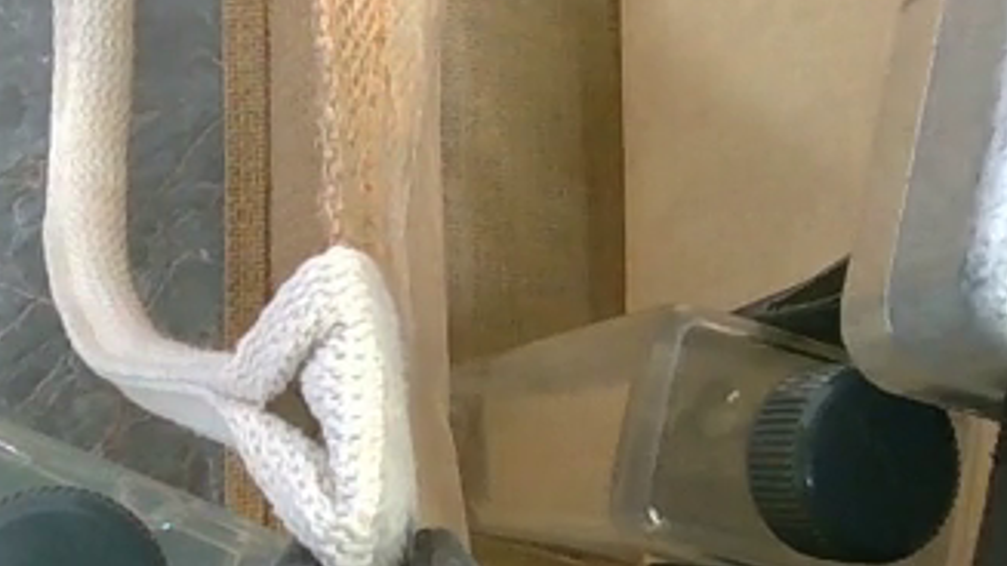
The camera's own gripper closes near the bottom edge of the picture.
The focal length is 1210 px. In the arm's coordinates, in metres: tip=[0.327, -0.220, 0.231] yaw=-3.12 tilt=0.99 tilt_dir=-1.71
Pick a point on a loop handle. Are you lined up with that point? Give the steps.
Loop handle: pixel (315, 398)
Going straight down, the gripper lands at: (216, 521)
Offset right in the image ≈ -0.010 m, ignoring height (the point only appears right of the landing spot because of the viewpoint)
Offset up in the image ≈ 0.017 m
Image right, in the arm's axes = (cos(yaw), sin(yaw)) = (cos(-3.12), sin(-3.12)) = (-1.000, -0.022)
Image up, in the arm's axes = (-sin(yaw), cos(yaw)) = (0.022, -1.000)
Move = offset right × image right + offset up × image up = -0.010 × (-1.000, -0.022) + 0.017 × (0.022, -1.000) = (0.010, -0.017) m
Goal = tip + move = (0.327, -0.220) + (0.010, -0.017) = (0.337, -0.237) m
Distance to move = √(0.010² + (-0.017)²) = 0.01972 m
Lined up (within 0.02 m)? 0.01972 < 0.02, so yes
